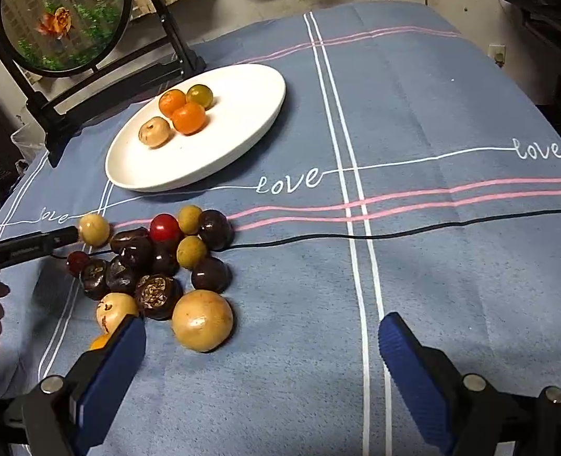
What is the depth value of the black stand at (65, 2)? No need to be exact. Close to 35 centimeters.
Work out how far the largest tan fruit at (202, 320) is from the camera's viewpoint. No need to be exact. It's roughly 21 centimeters from the lens.
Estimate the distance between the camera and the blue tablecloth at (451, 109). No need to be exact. Estimated at 28 centimeters.
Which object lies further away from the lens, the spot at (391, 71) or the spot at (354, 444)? I think the spot at (391, 71).
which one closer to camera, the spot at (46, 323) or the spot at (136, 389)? Pretty sure it's the spot at (136, 389).
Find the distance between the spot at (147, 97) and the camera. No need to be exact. That's 55 centimeters.
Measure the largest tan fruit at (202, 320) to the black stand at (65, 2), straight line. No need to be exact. About 57 centimeters apart.
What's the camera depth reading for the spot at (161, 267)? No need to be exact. Roughly 27 centimeters from the viewpoint.
